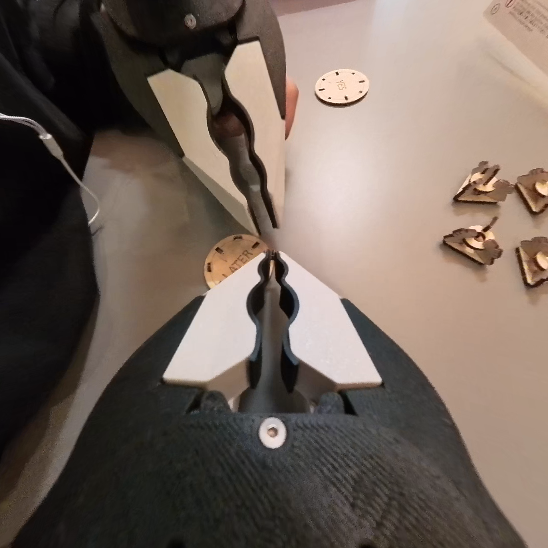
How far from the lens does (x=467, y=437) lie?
0.124 meters

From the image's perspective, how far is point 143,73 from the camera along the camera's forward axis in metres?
0.122

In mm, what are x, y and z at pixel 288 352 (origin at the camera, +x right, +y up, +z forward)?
(4, -25, 73)

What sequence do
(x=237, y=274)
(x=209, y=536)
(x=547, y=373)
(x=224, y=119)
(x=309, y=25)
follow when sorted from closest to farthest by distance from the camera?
(x=209, y=536) → (x=237, y=274) → (x=547, y=373) → (x=224, y=119) → (x=309, y=25)

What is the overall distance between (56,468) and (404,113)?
37.6 centimetres

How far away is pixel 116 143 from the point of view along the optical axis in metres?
0.244

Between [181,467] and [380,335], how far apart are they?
0.066m

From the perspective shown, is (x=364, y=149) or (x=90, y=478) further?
(x=364, y=149)

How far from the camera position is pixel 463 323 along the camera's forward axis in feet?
0.474

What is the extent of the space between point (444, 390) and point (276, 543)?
0.139m

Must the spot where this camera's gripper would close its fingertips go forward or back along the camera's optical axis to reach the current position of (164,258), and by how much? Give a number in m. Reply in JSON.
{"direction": "forward", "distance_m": 0.033}

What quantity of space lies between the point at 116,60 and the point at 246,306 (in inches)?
5.69

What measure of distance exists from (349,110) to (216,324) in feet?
0.806

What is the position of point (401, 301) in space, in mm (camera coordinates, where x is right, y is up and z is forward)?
(85, -19, 153)

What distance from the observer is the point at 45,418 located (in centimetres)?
15.0

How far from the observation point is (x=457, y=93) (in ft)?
0.710

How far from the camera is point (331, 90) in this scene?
233 millimetres

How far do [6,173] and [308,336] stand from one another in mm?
220

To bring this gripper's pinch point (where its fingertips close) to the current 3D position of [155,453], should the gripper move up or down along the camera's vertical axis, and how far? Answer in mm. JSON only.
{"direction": "down", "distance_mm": 51}

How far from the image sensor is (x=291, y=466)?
45 mm

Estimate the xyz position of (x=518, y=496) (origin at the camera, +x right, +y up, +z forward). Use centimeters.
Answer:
(12.0, -10.9, 11.3)

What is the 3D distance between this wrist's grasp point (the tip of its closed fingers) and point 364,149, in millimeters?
136

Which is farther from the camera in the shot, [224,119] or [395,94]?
[395,94]

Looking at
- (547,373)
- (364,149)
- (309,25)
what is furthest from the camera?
(309,25)

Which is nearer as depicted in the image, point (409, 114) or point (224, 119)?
point (224, 119)

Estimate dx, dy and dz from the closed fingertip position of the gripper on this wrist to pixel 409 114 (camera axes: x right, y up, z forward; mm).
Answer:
(126, 134, 61)

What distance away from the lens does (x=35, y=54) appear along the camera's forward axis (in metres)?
0.225
